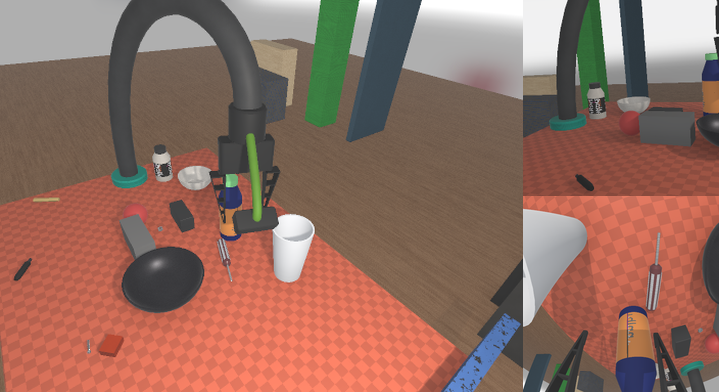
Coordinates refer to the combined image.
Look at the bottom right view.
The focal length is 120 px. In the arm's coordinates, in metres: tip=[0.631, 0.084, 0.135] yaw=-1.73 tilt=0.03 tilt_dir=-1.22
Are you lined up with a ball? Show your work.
Ball: at (713, 344)
Spot straight below the gripper: (622, 296)
Gap right in the image ≈ 0.197 m
Gap up in the image ≈ -0.104 m
Image right, in the arm's axes = (cos(yaw), sin(yaw)) = (cos(-1.73), sin(-1.73)) = (-0.159, -0.987)
Image up, in the arm's axes = (-sin(yaw), cos(yaw)) = (0.987, -0.159)
Move = gap right * image right + gap up * image up = 0.197 * (-0.159, -0.987) + (-0.104) * (0.987, -0.159) = (-0.134, -0.178) m
Goal = tip + move = (0.631, 0.084) + (-0.134, -0.178) = (0.497, -0.094) m
Distance to move = sqrt((-0.134)^2 + (-0.178)^2) = 0.223 m
Lined up (within 0.02 m)? 0.223 >= 0.02, so no
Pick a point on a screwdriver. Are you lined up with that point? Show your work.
Screwdriver: at (654, 281)
Spot straight below the gripper: (622, 296)
Gap right in the image ≈ 0.041 m
Gap up in the image ≈ 0.033 m
Image right, in the arm's axes = (cos(yaw), sin(yaw)) = (cos(-1.73), sin(-1.73)) = (-0.159, -0.987)
Image up, in the arm's axes = (-sin(yaw), cos(yaw)) = (0.987, -0.159)
Move = gap right * image right + gap up * image up = 0.041 * (-0.159, -0.987) + 0.033 * (0.987, -0.159) = (0.026, -0.046) m
Goal = tip + move = (0.631, 0.084) + (0.026, -0.046) = (0.657, 0.038) m
Distance to move = sqrt(0.026^2 + (-0.046)^2) = 0.053 m
Lined up (within 0.02 m)? 0.053 >= 0.02, so no
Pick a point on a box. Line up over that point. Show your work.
Box: at (680, 341)
Spot straight below the gripper: (622, 296)
Gap right in the image ≈ 0.102 m
Gap up in the image ≈ -0.073 m
Image right, in the arm's axes = (cos(yaw), sin(yaw)) = (cos(-1.73), sin(-1.73)) = (-0.159, -0.987)
Image up, in the arm's axes = (-sin(yaw), cos(yaw)) = (0.987, -0.159)
Move = gap right * image right + gap up * image up = 0.102 * (-0.159, -0.987) + (-0.073) * (0.987, -0.159) = (-0.088, -0.089) m
Goal = tip + move = (0.631, 0.084) + (-0.088, -0.089) = (0.543, -0.005) m
Distance to move = sqrt((-0.088)^2 + (-0.089)^2) = 0.125 m
Already lined up (within 0.02 m)? 0.125 >= 0.02, so no
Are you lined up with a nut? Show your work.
Nut: at (700, 330)
Spot straight below the gripper: (622, 296)
Gap right in the image ≈ 0.163 m
Gap up in the image ≈ -0.084 m
Image right, in the arm's axes = (cos(yaw), sin(yaw)) = (cos(-1.73), sin(-1.73)) = (-0.159, -0.987)
Image up, in the arm's axes = (-sin(yaw), cos(yaw)) = (0.987, -0.159)
Move = gap right * image right + gap up * image up = 0.163 * (-0.159, -0.987) + (-0.084) * (0.987, -0.159) = (-0.109, -0.148) m
Goal = tip + move = (0.631, 0.084) + (-0.109, -0.148) = (0.522, -0.064) m
Distance to move = sqrt((-0.109)^2 + (-0.148)^2) = 0.184 m
Lined up (within 0.02 m)? 0.184 >= 0.02, so no
